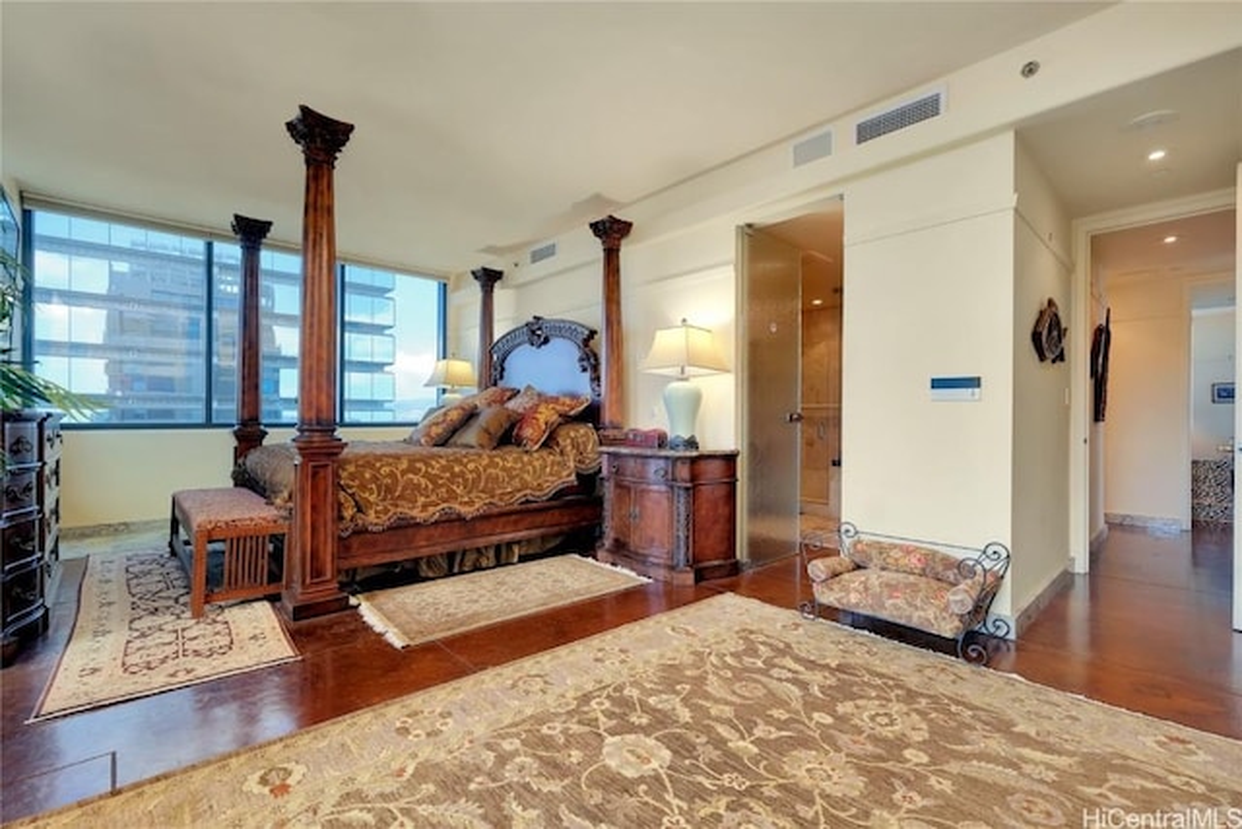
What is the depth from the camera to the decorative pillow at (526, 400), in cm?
497.7
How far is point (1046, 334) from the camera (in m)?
3.137
